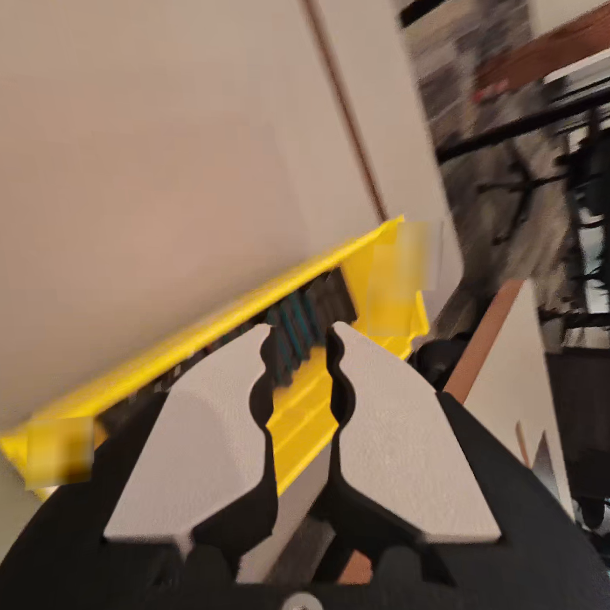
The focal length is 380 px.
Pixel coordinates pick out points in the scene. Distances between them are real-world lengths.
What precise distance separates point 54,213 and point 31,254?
0.095 ft

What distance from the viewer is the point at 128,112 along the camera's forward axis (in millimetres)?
275

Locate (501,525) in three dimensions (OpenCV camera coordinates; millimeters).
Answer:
(34, 38, 60)

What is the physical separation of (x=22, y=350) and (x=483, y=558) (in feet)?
0.827

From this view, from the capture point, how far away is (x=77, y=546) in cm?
5.6

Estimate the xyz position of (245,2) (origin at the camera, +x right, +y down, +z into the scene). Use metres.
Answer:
(-0.050, -0.249, 0.353)

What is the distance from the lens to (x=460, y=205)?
223.9cm

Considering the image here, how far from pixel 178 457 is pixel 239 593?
32mm

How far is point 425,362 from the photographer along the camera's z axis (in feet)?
1.979

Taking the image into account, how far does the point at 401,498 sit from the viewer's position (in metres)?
0.065

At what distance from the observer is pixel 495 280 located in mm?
2600

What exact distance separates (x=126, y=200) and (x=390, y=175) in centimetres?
33.8

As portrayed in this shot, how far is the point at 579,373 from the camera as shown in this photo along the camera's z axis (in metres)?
1.130

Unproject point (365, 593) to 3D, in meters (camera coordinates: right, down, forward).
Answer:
(0.008, 0.040, 0.047)

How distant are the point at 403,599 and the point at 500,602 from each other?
0.050 ft

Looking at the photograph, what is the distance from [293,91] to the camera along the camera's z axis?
387 mm

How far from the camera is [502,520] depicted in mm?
61
